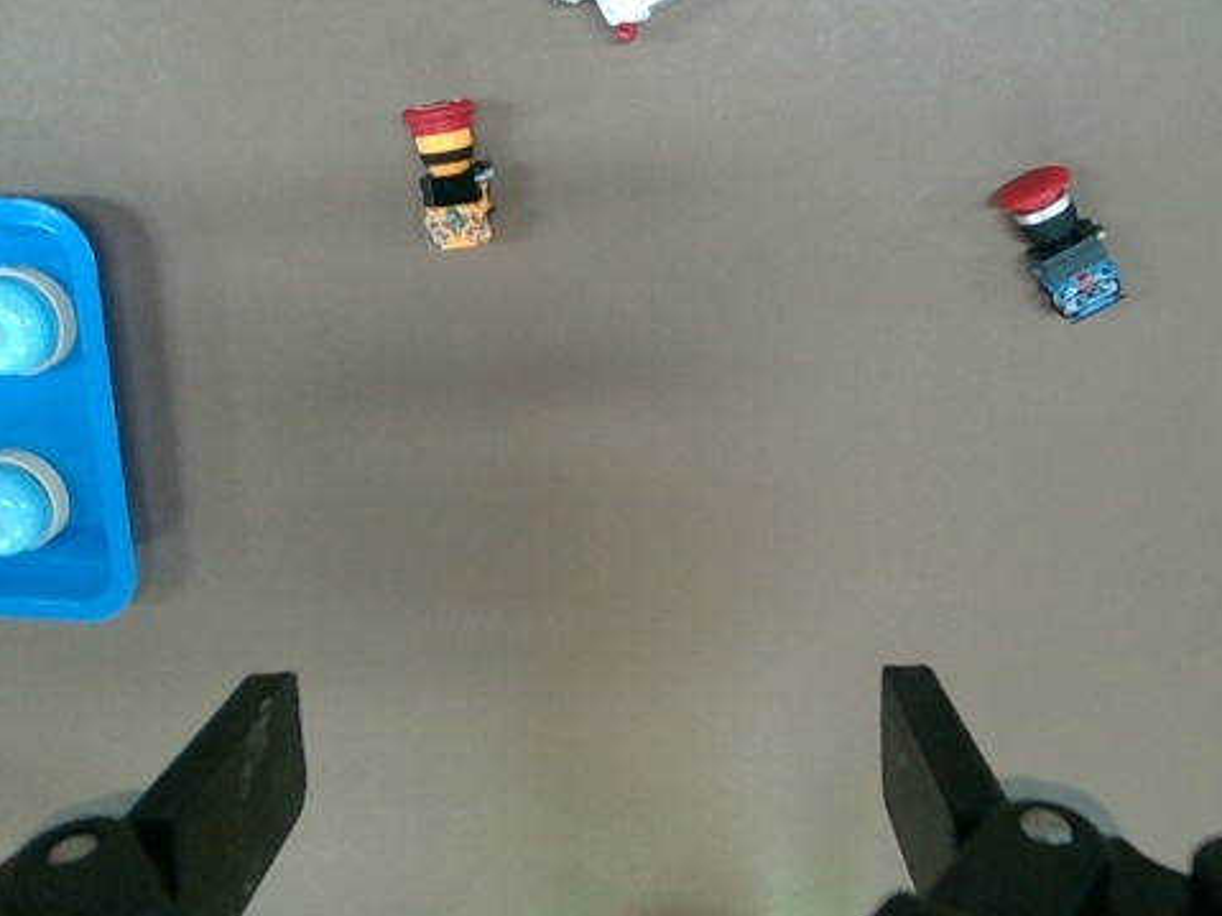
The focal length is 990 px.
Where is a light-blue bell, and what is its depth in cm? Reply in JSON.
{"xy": [14, 325], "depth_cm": 54.9}
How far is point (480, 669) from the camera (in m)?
0.636
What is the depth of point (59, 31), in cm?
54.4
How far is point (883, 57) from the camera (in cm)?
51.6
